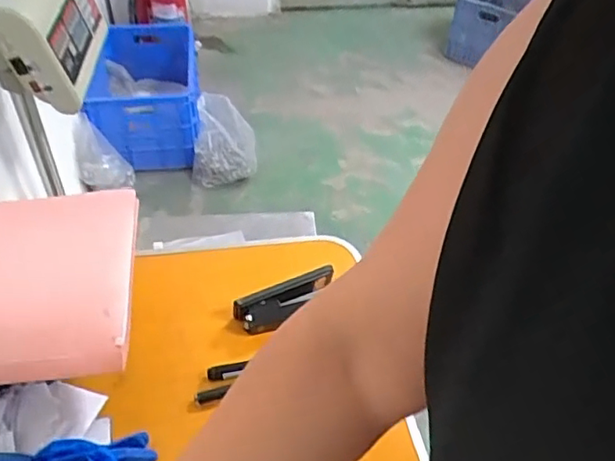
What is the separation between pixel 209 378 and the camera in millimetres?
609

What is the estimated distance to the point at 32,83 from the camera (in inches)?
34.02

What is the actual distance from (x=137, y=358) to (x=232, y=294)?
0.172 metres

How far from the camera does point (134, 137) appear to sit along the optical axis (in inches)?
68.05

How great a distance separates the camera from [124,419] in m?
0.576

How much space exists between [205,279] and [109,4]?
4.352 ft

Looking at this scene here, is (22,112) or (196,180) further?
(196,180)

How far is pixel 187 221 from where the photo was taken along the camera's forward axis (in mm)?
1590

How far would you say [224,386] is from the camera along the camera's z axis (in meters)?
0.597

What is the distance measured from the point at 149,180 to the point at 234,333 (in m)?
1.229

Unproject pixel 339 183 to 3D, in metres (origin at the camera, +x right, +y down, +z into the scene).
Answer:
(0.103, -0.154, 1.847)

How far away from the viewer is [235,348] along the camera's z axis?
64.5cm

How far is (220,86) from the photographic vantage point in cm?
253.1

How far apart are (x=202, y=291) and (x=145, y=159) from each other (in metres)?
1.150

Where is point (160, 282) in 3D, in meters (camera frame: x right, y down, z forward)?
(-0.185, 0.065, 0.713)

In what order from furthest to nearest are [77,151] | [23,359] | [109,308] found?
[77,151] → [109,308] → [23,359]

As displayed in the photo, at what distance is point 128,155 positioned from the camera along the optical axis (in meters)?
1.745

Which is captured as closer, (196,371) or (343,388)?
(343,388)

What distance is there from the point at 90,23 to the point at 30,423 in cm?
63.1

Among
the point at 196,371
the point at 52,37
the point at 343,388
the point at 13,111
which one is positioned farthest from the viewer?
the point at 13,111

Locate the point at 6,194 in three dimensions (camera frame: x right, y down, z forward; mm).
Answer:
(-625, -74, 1180)

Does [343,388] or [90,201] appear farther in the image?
[90,201]

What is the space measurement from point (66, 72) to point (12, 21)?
0.125 metres
